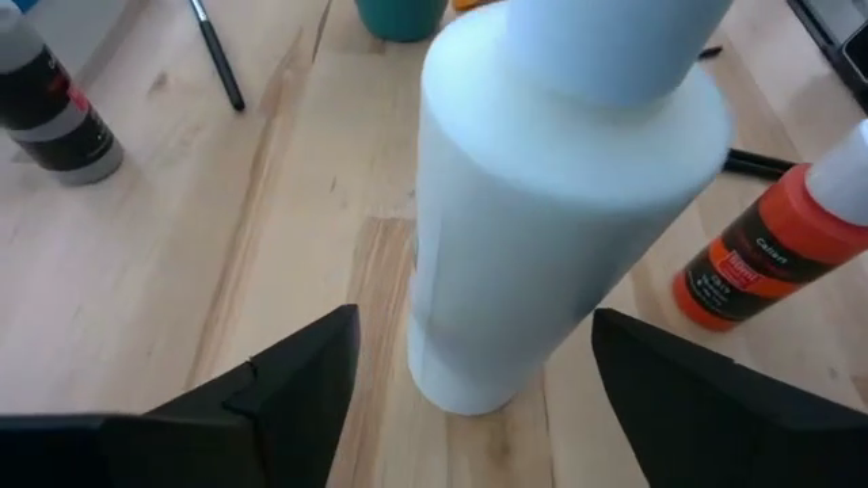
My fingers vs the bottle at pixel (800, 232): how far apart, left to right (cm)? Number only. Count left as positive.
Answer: -10.8
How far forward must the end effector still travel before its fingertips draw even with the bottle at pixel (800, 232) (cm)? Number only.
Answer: 3.9
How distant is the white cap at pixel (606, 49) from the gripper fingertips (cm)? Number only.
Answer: 7.2
